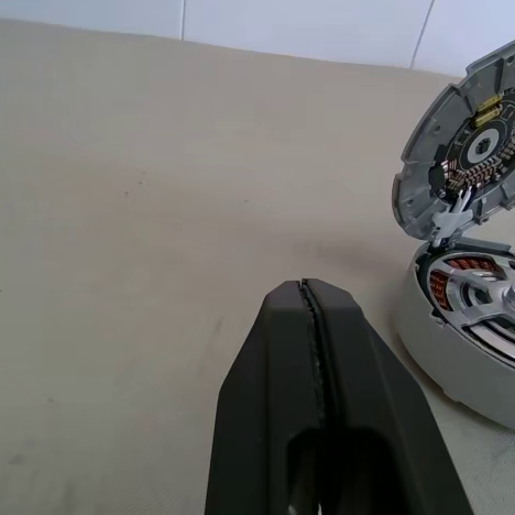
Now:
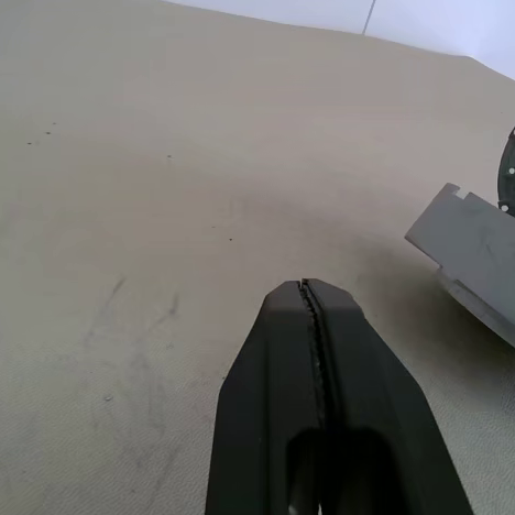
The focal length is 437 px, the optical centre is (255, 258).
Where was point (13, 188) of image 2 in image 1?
[107, 237]
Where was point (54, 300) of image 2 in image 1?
[149, 339]
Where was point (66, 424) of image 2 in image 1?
[170, 451]
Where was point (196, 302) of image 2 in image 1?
hidden
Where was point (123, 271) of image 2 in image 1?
[206, 312]
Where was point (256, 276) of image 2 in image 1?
hidden
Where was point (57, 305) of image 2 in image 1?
[153, 343]
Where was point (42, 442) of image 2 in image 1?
[151, 467]
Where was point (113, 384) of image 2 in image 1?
[206, 416]
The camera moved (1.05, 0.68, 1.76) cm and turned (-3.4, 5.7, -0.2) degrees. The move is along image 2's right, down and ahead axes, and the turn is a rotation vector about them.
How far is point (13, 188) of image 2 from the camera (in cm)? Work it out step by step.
In image 1: (107, 237)
Lens distortion: small
Corrected for the turn = (107, 237) rotated by (3.4, -5.7, 0.2) degrees = (56, 209)
Disparity in x = 56 − 13 = 43 px
Pixels from centre = 56 − 255 = -199 px
Depth = (focal length × move right − pixels from centre × move ahead) / disparity = (437 × 1.05 − (-199) × 1.76) / 43 = (458.85 − (-350.24)) / 43 = 809.09 / 43 = 18.8 cm
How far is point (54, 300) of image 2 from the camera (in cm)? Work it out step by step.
In image 1: (149, 339)
Lens distortion: small
Corrected for the turn = (149, 339) rotated by (3.4, -5.7, 0.2) degrees = (103, 314)
Disparity in x = 103 − 54 = 49 px
Pixels from centre = 103 − 255 = -152 px
Depth = (focal length × move right − pixels from centre × move ahead) / disparity = (437 × 1.05 − (-152) × 1.76) / 49 = (458.85 − (-267.52)) / 49 = 726.37 / 49 = 14.8 cm
